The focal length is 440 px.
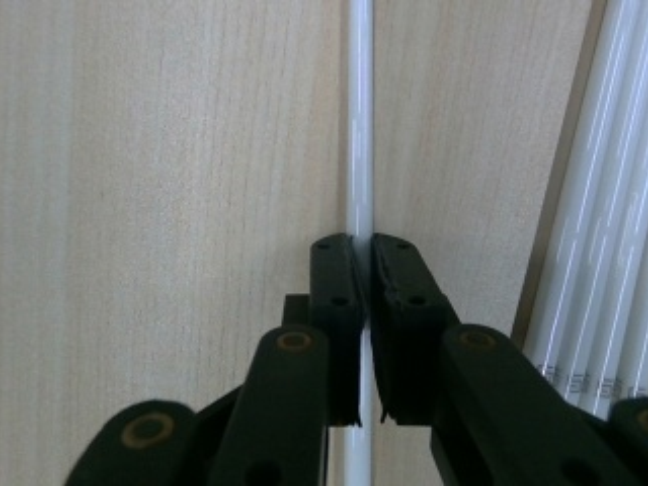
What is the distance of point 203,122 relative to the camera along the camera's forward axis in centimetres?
10.7

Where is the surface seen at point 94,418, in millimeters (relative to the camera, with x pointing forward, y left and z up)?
(118, 62, -47)

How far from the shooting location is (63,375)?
0.380 ft

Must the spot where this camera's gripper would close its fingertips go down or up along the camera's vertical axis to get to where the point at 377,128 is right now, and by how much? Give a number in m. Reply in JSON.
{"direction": "up", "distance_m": 0.036}

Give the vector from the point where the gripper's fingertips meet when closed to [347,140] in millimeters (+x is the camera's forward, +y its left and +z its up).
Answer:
(-5, 5, 33)

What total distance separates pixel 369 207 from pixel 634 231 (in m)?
0.067

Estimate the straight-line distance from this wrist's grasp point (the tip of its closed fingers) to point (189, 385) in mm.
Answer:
56

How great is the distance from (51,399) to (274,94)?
0.099 metres

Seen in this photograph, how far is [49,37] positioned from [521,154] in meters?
0.117

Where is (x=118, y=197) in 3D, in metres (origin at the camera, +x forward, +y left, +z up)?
(0.109, 0.051, 0.011)

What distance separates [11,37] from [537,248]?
139 mm

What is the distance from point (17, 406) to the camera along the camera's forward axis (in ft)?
0.384

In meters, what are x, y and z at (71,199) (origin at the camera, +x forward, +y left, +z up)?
(0.109, 0.062, 0.011)

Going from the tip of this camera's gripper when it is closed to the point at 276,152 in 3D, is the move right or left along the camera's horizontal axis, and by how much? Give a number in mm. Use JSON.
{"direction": "left", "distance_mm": 22}

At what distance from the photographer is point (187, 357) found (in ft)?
0.381

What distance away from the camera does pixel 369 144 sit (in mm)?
108

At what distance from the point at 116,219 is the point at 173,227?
1.4cm

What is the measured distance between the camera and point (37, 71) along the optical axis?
0.105 m

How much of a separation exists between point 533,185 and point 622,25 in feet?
0.138

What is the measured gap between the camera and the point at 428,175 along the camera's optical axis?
0.110 metres

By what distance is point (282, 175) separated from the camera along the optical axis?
10.9cm

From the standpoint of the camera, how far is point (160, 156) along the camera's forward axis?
108mm
